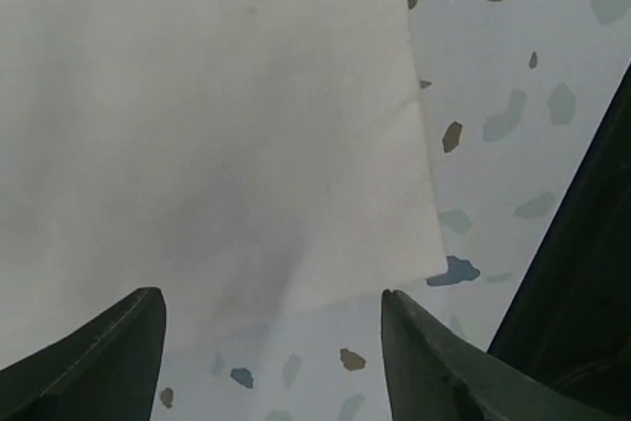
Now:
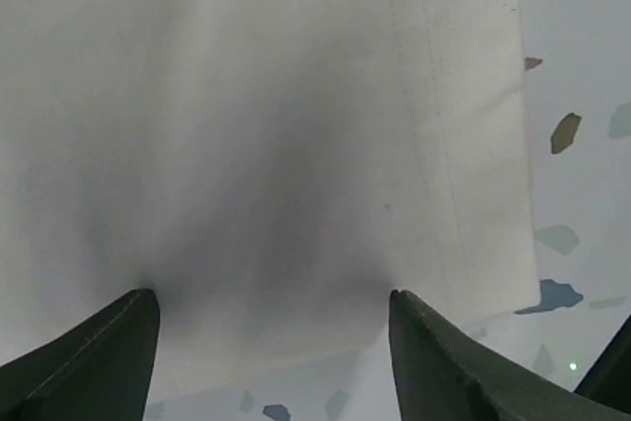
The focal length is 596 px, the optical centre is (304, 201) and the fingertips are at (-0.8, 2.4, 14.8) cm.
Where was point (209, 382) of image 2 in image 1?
[187, 344]
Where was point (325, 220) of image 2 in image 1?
[284, 199]
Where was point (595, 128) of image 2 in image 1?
[473, 134]
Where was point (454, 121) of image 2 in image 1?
[373, 122]
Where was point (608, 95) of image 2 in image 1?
[480, 109]
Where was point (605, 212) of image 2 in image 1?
[488, 200]
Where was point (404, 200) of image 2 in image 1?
[340, 184]
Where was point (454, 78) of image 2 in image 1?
[371, 91]
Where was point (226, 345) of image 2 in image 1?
[201, 307]
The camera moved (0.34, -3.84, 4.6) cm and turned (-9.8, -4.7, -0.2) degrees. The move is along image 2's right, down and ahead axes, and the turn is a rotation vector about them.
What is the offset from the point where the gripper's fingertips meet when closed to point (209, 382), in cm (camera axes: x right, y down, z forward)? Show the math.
Match in image 1: (187, 344)
Lens distortion: small
With the camera's turn undone = (187, 344) rotated by (9.8, 4.7, 0.2) degrees = (239, 238)
Parallax in y = 238 − 382 = -144 px
Pixels from centre = 238 − 201 = 37 px
Depth = (focal length × move down − pixels from centre × move ahead) ÷ parallax = (596 × (-3.84) − 37 × 4.6) ÷ (-144) = (-2288.64 − 170.2) ÷ (-144) = -2458.84 ÷ (-144) = 17.1 cm
Right of the camera = (x − centre x) × depth ÷ focal length = (209 − 304) × 17.1 ÷ 596 = -2.7 cm
Down from the camera = (y − centre y) × depth ÷ focal length = (382 − 201) × 17.1 ÷ 596 = 5.2 cm
Offset = (right, down, depth) − fingertips = (-2.7, 5.2, 17.1) − (-0.8, 2.4, 14.8) = (-1.9, 2.8, 2.3) cm
If I closed now, would that point be between the fingertips? no
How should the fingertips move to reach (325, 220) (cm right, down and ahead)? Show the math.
Match in image 1: (284, 199)
Lens distortion: small
With the camera's turn undone = (284, 199) rotated by (9.8, 4.7, 0.2) degrees = (333, 96)
Parallax in y = 96 − 220 = -124 px
Pixels from centre = 96 − 201 = -105 px
Depth = (focal length × move down − pixels from centre × move ahead) ÷ parallax = (596 × (-3.84) − (-105) × 4.6) ÷ (-124) = (-2288.64 − (-483)) ÷ (-124) = -1805.64 ÷ (-124) = 14.6 cm
Right of the camera = (x − centre x) × depth ÷ focal length = (325 − 304) × 14.6 ÷ 596 = 0.5 cm
Down from the camera = (y − centre y) × depth ÷ focal length = (220 − 201) × 14.6 ÷ 596 = 0.5 cm
Offset = (right, down, depth) − fingertips = (0.5, 0.5, 14.6) − (-0.8, 2.4, 14.8) = (1.3, -1.9, -0.2) cm
If I closed now, would that point be between the fingertips? maybe
